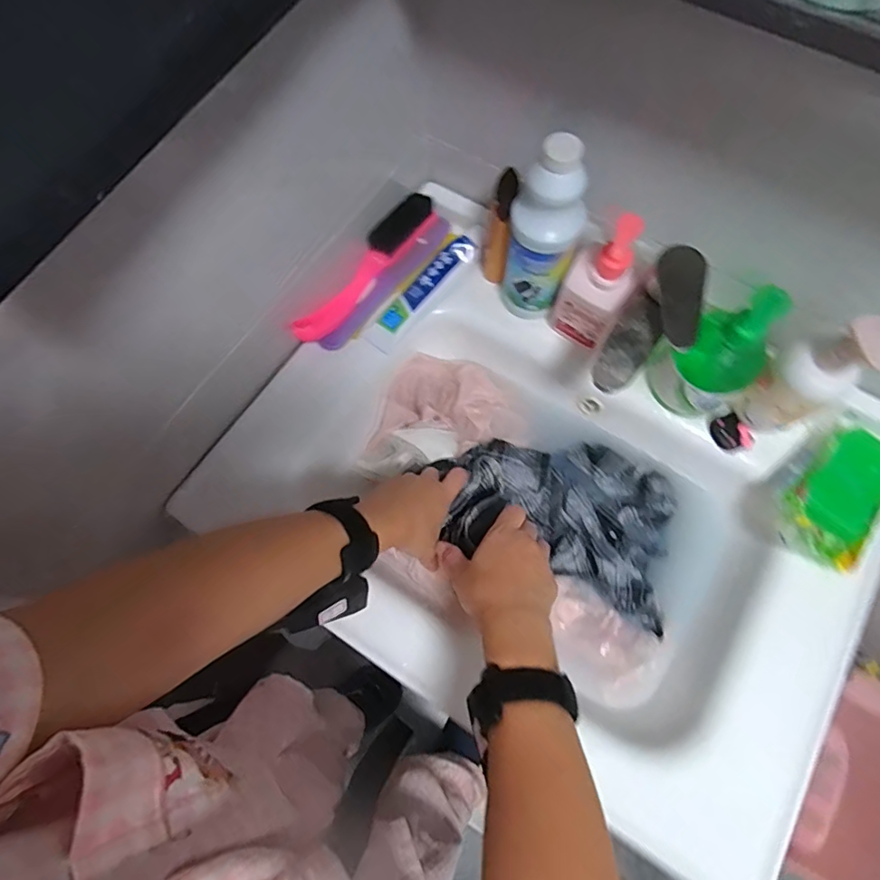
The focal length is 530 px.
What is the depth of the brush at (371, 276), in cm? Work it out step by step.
Edge pixels: (433, 203), (302, 343)
Actual span across the view ≈ 21.4 cm
Span in the image = √((433 - 302)² + (343 - 203)²) = 192 px
Depth = focal length × actual span / span in the image = 530 × 21.4 / 192 = 59.1 cm
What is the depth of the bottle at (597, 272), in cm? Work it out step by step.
Edge pixels: (639, 216), (564, 337)
Actual span across the view ≈ 13.6 cm
Span in the image = √((639 - 564)² + (337 - 216)²) = 142 px
Depth = focal length × actual span / span in the image = 530 × 13.6 / 142 = 50.8 cm
